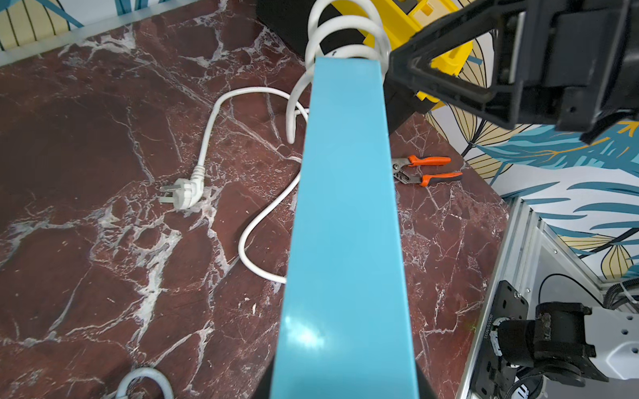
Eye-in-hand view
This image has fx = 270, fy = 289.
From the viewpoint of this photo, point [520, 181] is 23 inches away.
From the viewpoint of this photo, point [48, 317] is 11 inches away.
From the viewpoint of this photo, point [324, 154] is 4 inches away.
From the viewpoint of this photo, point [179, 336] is 12 inches away.
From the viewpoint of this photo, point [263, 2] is 18 inches away.
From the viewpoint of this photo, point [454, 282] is 18 inches away.
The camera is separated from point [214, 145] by 16 inches.
